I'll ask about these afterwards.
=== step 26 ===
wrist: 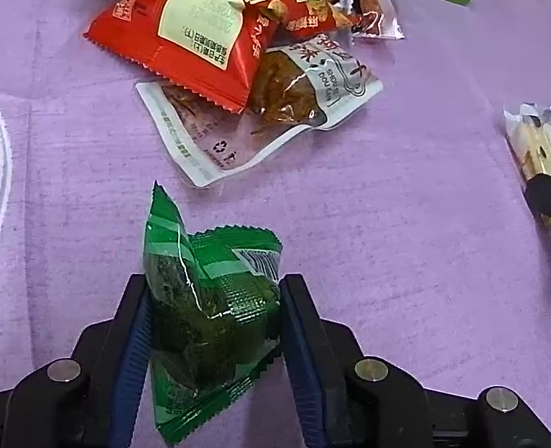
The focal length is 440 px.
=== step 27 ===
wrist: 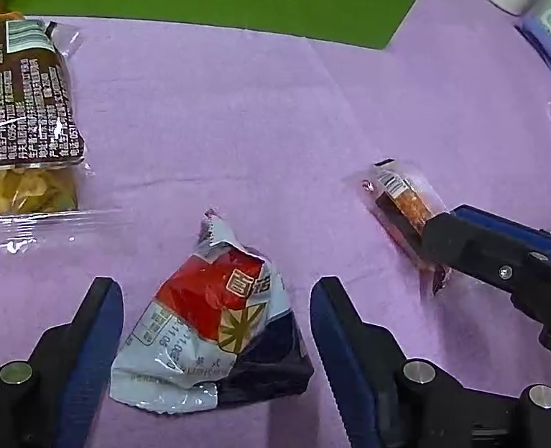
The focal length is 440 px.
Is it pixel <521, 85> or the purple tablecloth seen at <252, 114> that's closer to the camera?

The purple tablecloth seen at <252, 114>.

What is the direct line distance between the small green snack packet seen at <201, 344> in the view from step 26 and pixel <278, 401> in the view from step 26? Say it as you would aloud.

Four centimetres.

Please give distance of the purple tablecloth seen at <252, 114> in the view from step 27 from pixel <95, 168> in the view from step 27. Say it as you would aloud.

Eight centimetres.

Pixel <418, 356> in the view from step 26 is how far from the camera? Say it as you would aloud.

Fifteen centimetres.

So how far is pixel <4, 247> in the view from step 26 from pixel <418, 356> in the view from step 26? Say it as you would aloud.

Fourteen centimetres.

